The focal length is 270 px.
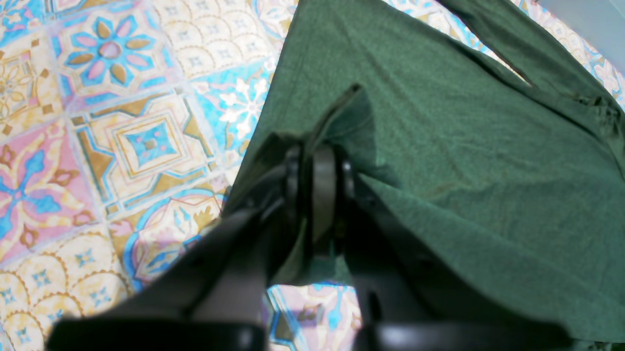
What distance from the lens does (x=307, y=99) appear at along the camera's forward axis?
27.0 centimetres

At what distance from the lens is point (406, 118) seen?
294 mm

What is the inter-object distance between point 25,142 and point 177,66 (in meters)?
0.126

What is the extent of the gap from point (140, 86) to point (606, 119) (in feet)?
1.864

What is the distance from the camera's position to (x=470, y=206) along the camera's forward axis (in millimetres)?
272

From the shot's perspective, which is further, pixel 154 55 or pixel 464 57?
pixel 464 57

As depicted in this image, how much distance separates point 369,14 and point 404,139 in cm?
16.6

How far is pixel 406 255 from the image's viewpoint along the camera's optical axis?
0.216 ft

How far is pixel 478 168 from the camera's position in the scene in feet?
0.970

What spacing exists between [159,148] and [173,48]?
0.325ft

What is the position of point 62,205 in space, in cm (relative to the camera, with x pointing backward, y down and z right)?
(-18.6, 2.0, -18.1)

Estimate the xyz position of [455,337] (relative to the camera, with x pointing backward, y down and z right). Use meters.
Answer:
(-0.041, 0.025, 0.021)

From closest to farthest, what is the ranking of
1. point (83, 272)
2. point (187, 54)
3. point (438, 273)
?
point (438, 273)
point (83, 272)
point (187, 54)

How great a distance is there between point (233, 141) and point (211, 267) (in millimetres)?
189

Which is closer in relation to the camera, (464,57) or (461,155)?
(461,155)

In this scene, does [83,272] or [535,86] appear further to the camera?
[535,86]

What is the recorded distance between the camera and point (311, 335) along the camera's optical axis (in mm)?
208

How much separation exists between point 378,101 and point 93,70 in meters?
0.265

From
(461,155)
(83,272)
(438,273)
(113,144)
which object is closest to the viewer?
(438,273)

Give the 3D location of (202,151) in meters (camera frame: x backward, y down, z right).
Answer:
(-0.225, -0.023, -0.098)

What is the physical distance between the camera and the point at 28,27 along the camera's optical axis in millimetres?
214

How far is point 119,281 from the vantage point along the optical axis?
0.183 metres

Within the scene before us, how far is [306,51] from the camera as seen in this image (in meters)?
0.284
